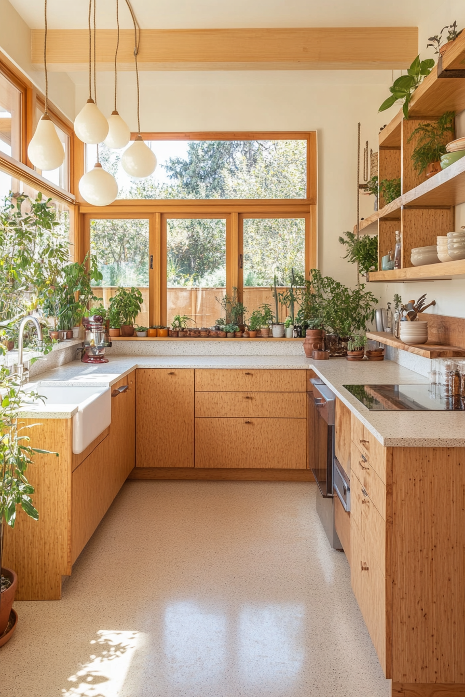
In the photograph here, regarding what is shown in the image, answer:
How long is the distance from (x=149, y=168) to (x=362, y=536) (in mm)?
1956

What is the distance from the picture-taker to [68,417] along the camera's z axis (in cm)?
256

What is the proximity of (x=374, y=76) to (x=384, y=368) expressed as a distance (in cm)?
244

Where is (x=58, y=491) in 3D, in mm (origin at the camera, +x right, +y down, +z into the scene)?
(-806, 666, 2564)

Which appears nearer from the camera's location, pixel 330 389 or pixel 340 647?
pixel 340 647

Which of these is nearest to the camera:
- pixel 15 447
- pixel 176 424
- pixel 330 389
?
pixel 15 447

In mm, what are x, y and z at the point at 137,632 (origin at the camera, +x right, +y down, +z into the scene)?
(-390, 1171, 2273)

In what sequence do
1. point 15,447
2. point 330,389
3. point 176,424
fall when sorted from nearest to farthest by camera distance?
point 15,447
point 330,389
point 176,424

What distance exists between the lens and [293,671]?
202 cm

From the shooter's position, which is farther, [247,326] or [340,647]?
[247,326]

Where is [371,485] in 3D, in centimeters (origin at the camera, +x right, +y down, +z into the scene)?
(51, 51, 204)

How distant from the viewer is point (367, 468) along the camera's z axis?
212 centimetres

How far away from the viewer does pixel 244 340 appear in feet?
15.5

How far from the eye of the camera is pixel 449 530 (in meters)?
1.77

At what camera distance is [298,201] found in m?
4.71

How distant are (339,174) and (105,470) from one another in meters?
3.10

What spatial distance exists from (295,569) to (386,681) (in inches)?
35.6

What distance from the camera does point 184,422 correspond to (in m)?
4.18

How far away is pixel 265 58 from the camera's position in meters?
3.62

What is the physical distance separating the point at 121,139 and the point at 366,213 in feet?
8.47

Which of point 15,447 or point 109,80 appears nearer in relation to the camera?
point 15,447

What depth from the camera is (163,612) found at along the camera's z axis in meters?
2.44

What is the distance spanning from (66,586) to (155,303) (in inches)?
106
